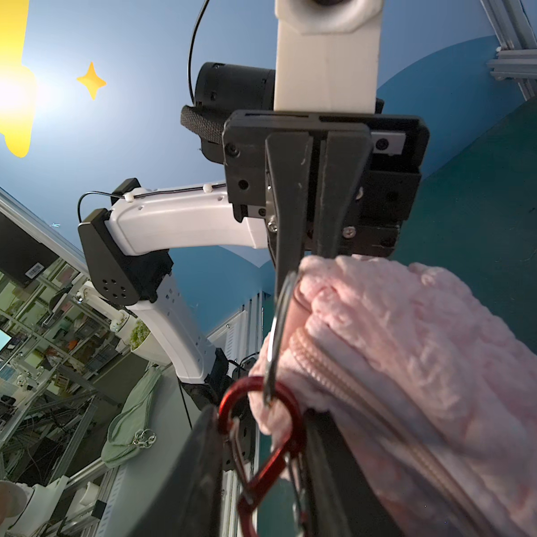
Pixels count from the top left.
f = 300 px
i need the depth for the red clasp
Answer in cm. 8.9 cm
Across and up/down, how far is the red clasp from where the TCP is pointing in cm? right: 0.2 cm / down: 0.9 cm
